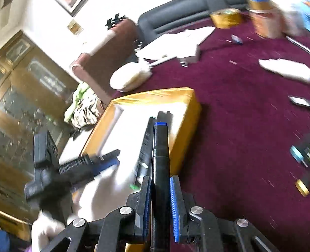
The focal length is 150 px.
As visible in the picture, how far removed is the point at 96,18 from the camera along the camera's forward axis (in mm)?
1667

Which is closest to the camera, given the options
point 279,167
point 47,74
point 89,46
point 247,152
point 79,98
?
point 279,167

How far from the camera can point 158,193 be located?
0.337ft

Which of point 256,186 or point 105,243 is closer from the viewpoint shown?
point 105,243

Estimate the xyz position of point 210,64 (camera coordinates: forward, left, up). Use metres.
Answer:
(0.312, -0.122, 0.140)

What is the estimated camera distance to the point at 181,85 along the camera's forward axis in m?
0.322

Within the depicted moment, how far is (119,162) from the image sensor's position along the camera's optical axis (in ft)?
0.908

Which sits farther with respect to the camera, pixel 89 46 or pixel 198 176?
pixel 89 46

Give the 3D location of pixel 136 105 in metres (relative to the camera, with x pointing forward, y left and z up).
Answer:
(0.334, 0.040, 0.045)

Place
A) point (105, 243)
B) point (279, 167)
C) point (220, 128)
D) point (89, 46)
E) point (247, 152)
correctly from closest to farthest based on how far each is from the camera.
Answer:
point (105, 243) < point (279, 167) < point (247, 152) < point (220, 128) < point (89, 46)

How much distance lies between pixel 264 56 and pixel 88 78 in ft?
4.438

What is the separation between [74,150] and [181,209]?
2.682 metres

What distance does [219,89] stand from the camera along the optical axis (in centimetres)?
25.5

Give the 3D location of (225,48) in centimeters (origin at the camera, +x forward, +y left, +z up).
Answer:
(32.2, -17.5, 20.2)

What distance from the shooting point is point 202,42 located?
1.310 ft

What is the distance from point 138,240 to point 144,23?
177.2 centimetres

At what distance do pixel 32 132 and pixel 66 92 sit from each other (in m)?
1.100

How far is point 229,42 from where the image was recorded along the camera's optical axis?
329 mm

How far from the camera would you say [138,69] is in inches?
16.51

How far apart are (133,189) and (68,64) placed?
3.350 meters

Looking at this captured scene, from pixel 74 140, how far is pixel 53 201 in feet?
9.263

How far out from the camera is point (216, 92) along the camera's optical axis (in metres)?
0.254
